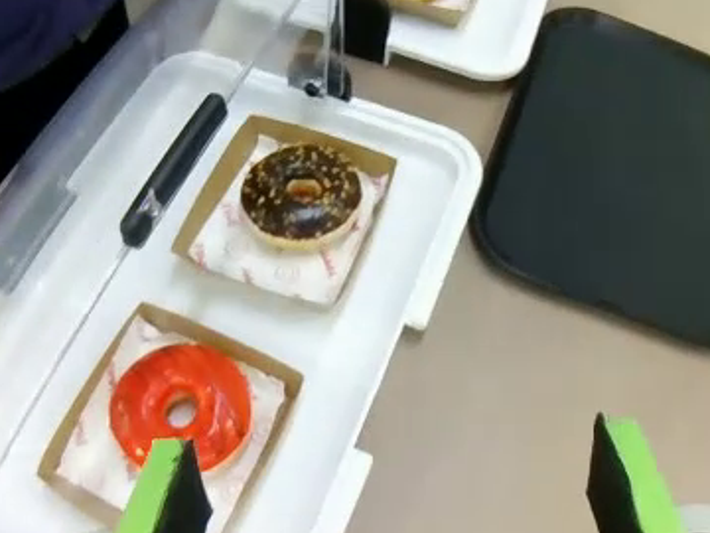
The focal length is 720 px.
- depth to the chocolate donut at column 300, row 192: 545 millimeters.
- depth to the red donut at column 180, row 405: 463 millimeters.
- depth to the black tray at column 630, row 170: 611 millimeters.
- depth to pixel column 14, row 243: 493 millimeters.
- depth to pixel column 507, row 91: 648 millimeters.
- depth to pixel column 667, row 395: 506 millimeters.
